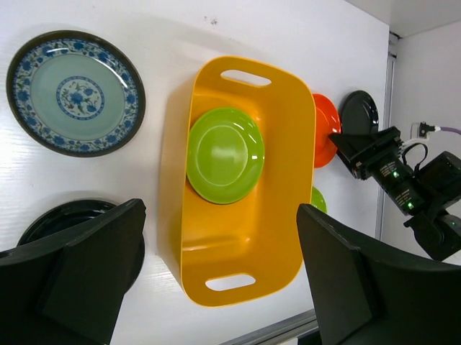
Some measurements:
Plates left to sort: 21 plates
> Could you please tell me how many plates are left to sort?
21 plates
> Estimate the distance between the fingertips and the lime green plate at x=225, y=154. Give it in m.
0.303
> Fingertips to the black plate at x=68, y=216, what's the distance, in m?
0.275
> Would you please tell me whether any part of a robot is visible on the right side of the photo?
Yes, part of a black robot arm is visible there.
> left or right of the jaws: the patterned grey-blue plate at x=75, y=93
left
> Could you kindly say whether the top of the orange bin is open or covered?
The top of the orange bin is open.
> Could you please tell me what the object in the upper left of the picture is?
A plate with a blue floral pattern
